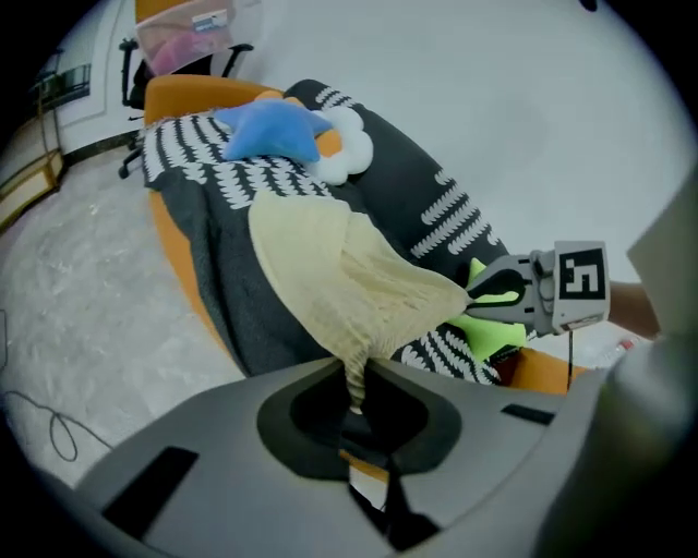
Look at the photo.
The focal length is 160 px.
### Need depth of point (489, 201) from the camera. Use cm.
43.5

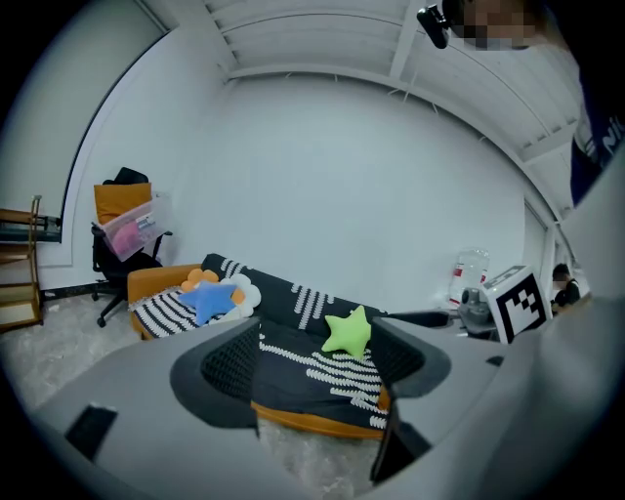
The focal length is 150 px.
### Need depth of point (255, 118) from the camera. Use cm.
110.5

